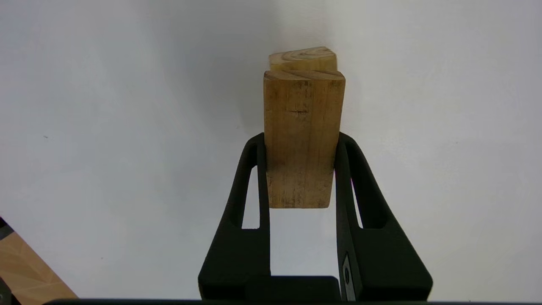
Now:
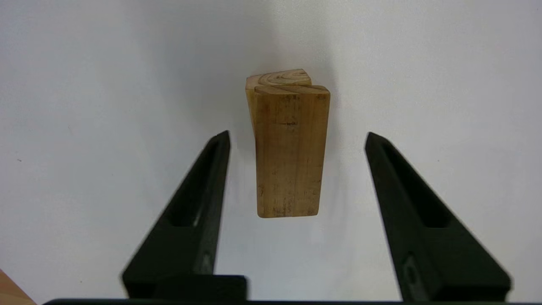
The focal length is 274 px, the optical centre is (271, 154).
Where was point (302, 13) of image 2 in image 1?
out of view
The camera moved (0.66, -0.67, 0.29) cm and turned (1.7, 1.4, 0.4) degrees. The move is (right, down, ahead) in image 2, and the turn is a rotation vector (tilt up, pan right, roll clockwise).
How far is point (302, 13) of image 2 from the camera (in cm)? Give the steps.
Same point in image 1: out of view, so can't triangulate
Depth ≈ 16.1 cm
